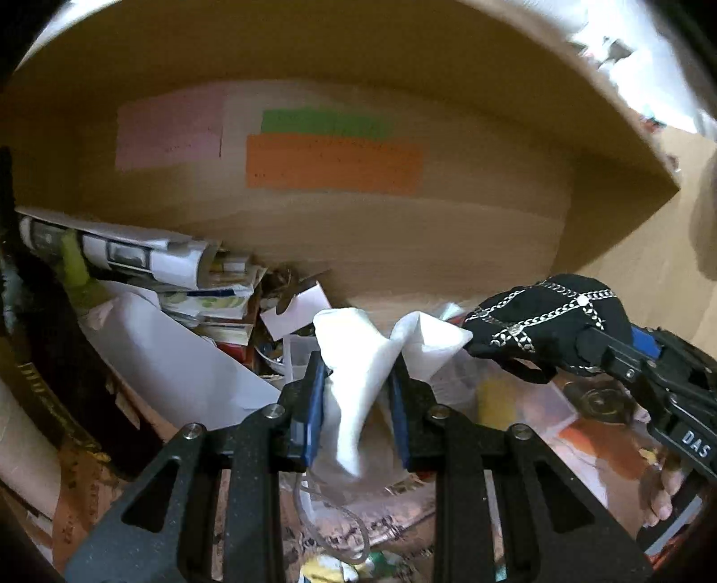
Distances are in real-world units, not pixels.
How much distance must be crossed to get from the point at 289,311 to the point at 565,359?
0.250m

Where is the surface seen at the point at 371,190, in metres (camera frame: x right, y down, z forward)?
(0.015, -0.118, 0.313)

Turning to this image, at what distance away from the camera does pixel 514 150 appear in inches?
12.40

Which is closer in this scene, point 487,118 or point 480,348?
point 480,348

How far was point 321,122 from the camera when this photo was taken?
0.260 meters

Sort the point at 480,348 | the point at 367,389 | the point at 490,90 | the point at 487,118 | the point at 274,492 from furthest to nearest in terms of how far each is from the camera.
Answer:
the point at 487,118 > the point at 490,90 > the point at 480,348 > the point at 367,389 > the point at 274,492

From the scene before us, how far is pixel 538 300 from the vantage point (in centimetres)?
14.4

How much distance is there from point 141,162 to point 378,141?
285mm

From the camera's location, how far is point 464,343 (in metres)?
0.141

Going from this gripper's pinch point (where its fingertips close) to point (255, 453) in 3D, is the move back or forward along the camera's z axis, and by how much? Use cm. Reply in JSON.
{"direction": "back", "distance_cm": 7.2}

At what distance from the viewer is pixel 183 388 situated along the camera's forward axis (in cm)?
19.0

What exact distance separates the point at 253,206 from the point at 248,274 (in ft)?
0.273

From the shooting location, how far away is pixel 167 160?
232 millimetres

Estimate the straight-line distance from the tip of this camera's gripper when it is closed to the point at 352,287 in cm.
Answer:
24.6

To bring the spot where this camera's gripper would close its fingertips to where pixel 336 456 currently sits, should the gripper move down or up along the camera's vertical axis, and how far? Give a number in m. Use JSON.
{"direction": "down", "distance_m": 0.027}

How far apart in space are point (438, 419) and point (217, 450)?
6.6 centimetres

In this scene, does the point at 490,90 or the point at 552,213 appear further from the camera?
the point at 552,213

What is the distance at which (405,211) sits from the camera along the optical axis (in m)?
0.336

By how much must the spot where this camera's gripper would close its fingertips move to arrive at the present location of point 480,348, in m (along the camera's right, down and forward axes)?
(0.070, -0.001, 0.015)

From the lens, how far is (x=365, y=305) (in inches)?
15.46

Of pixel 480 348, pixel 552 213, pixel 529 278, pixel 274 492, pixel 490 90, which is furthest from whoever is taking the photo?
pixel 529 278

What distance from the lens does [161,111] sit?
7.86 inches

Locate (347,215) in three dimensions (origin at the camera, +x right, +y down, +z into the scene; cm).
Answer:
(-1.4, -8.9, 32.2)

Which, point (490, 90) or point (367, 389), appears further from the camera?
point (490, 90)

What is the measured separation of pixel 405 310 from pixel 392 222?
140 mm

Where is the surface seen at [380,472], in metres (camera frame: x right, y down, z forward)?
(0.008, 0.070, 0.089)

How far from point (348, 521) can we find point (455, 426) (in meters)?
0.177
